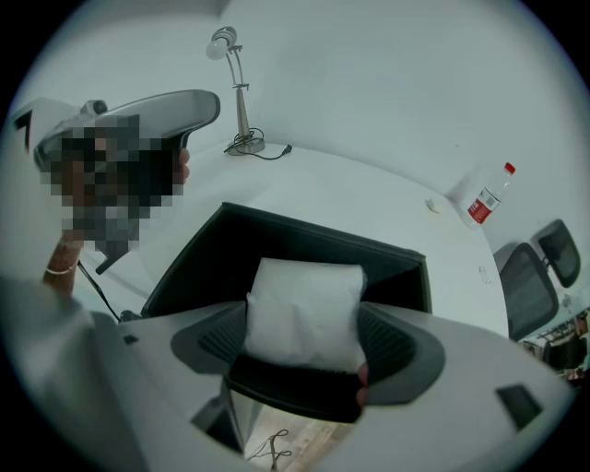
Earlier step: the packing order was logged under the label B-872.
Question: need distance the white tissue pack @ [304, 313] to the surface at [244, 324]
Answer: 1.7 inches

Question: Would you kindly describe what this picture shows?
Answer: A gripper holds a soft white package over a black open container on a white table, with a desk lamp, a bottle and chairs around it and a second gripper-like device held at the left.

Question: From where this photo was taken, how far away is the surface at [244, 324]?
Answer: 3.2 inches

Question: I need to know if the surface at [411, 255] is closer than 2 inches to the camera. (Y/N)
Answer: N

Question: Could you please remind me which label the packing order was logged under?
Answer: Label B-872

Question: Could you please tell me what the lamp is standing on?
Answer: The lamp is standing on the white table.

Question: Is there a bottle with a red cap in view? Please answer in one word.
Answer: Yes

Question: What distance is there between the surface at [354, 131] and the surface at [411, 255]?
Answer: 18.9 inches

